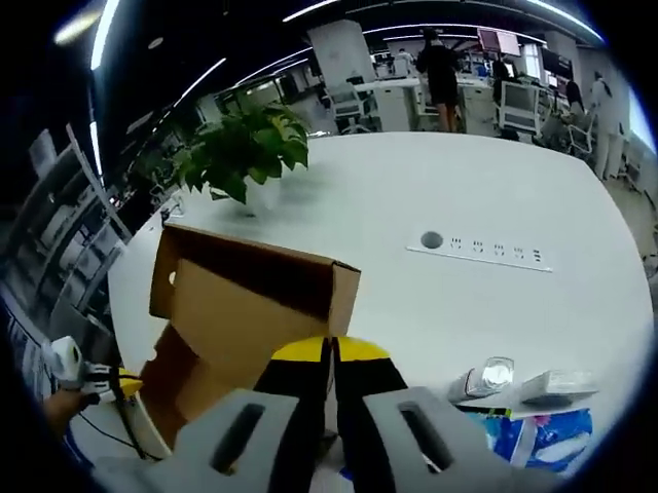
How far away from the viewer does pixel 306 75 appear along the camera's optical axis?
14.122 feet

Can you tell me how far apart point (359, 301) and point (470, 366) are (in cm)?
18.9

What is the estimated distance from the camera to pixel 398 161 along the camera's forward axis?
1.908 ft

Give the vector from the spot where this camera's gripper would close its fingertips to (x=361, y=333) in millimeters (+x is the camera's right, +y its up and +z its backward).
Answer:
(32, -70, -151)

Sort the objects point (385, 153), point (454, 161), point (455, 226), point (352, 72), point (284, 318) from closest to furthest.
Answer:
point (284, 318) < point (455, 226) < point (454, 161) < point (385, 153) < point (352, 72)

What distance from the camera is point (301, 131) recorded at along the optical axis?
0.52 meters

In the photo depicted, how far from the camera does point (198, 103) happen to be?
4.37 metres

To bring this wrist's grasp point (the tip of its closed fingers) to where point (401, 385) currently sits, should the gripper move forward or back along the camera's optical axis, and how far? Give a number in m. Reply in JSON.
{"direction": "back", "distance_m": 0.065}

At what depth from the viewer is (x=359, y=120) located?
9.517ft

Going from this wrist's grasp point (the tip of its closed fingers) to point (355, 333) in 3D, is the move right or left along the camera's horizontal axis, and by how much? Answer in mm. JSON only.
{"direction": "right", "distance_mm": 24}

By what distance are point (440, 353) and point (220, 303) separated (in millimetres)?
268

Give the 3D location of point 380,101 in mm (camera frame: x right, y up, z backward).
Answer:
(668, 1861, -2350)

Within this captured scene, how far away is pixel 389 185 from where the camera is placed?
0.51 m

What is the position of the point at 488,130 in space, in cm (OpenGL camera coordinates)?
(194.6, 137.1, -185.5)

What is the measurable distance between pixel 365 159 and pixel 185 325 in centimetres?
63.8

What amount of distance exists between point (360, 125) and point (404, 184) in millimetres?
2988

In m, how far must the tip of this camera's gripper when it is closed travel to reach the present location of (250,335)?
0.10

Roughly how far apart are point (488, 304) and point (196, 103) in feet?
23.04

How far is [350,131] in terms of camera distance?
10.211ft

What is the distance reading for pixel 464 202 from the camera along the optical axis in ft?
1.28

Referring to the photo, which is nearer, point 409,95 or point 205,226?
point 205,226

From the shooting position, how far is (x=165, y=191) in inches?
166.17

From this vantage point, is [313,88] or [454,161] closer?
[454,161]

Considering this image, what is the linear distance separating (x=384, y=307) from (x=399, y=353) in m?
0.07

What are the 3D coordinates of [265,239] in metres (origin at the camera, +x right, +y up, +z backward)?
(-0.151, 0.007, -0.495)

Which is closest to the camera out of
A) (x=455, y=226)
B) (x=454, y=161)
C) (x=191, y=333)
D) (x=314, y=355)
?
(x=314, y=355)

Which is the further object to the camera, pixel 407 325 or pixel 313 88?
pixel 313 88
